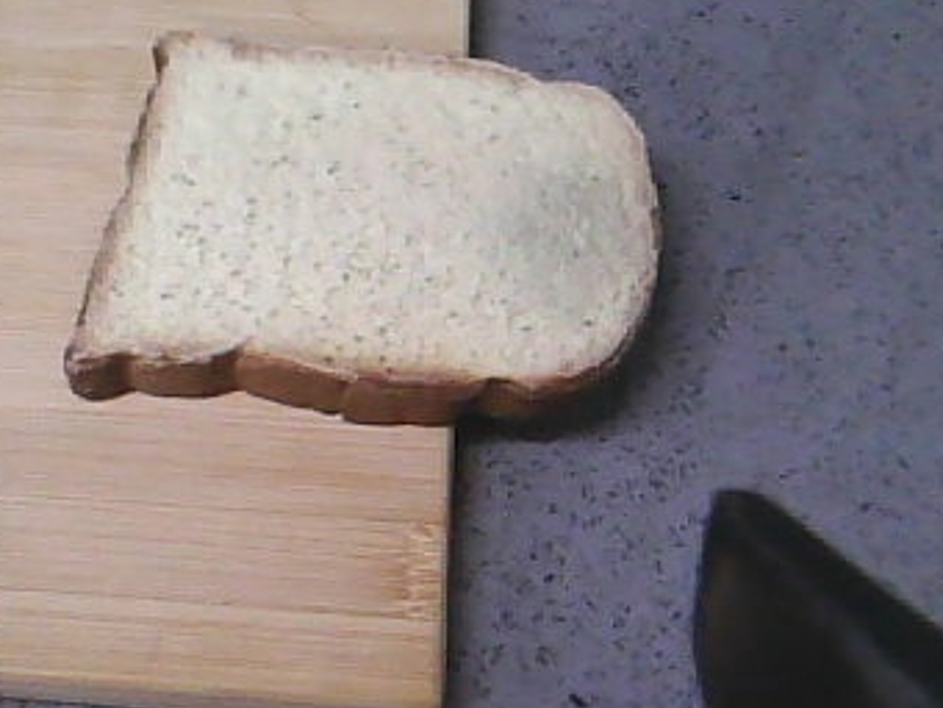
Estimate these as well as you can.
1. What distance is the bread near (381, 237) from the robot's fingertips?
22.4 cm in a straight line.
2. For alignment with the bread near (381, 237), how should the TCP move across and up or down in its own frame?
You'd move 0.9 cm to the right and 4.7 cm down.
